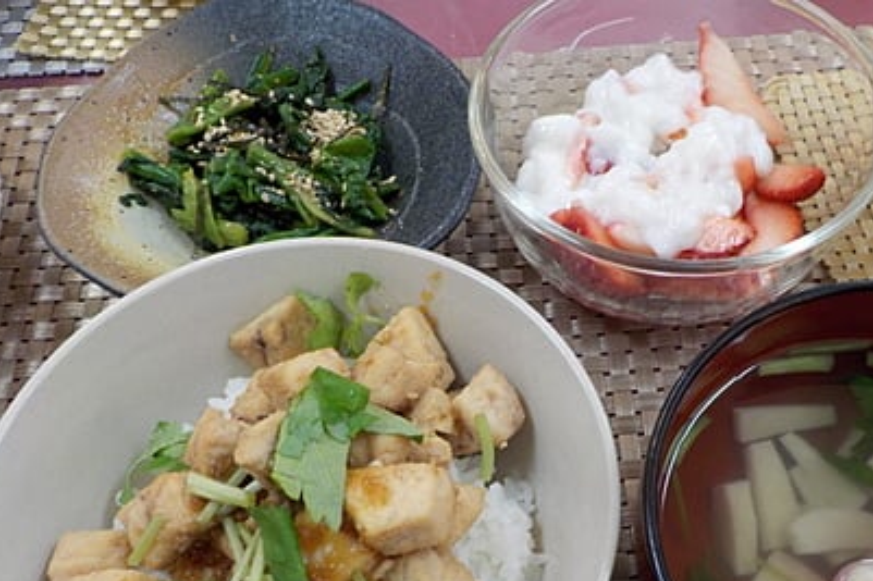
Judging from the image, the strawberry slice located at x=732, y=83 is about 42 mm long.
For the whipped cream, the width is 69 mm.
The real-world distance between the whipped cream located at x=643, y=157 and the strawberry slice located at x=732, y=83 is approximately 47 mm.
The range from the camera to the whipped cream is 449 mm.
